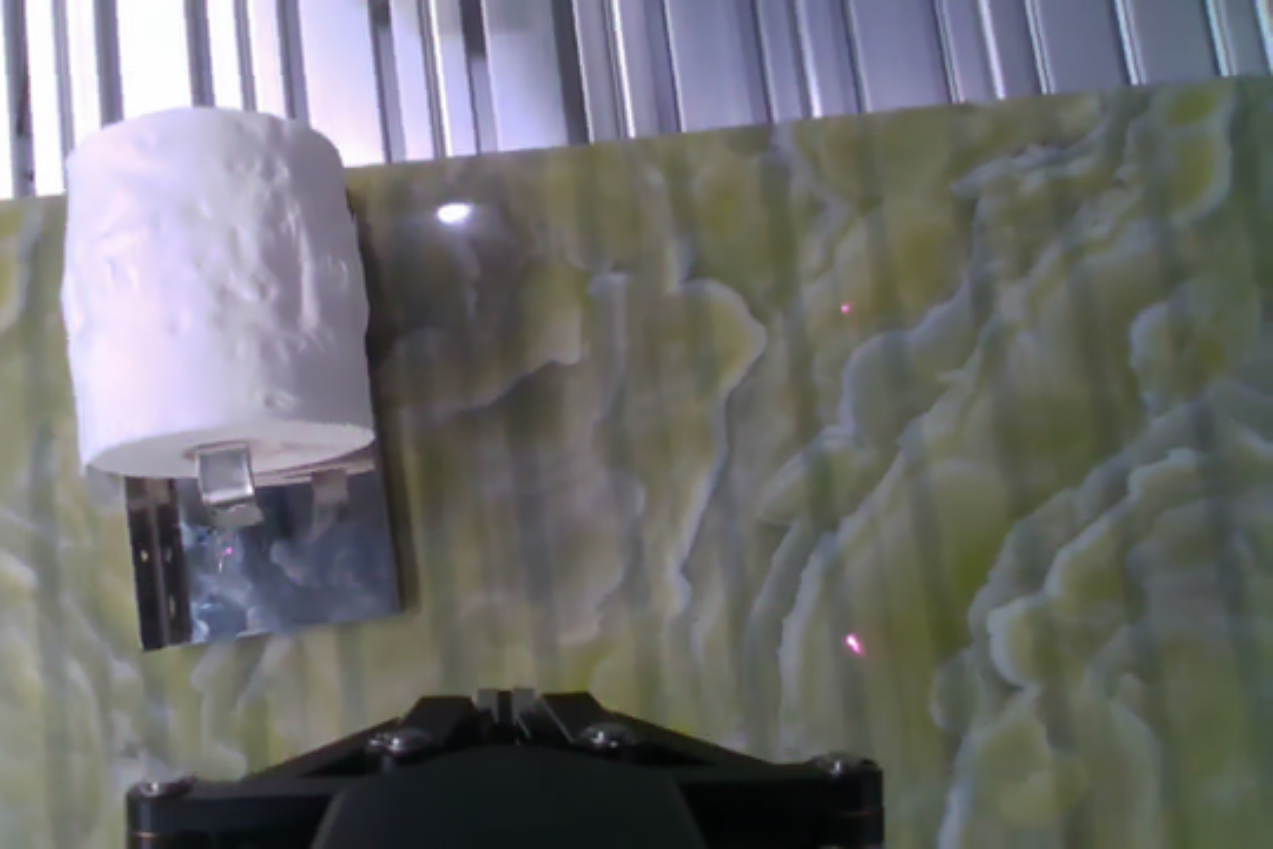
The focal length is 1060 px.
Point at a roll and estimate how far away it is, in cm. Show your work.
Position in the image: (213, 270)
Edges: (204, 110), (222, 442)
Span in the image = sqrt((222 - 204)**2 + (442 - 110)**2) = 332 px
True span ~ 10.7 cm
Distance = focal length * true span / span in the image = 1060 * 10.7 / 332 = 34.2 cm
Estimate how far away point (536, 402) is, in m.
0.441
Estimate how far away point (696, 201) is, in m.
0.452
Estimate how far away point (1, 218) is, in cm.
45.4
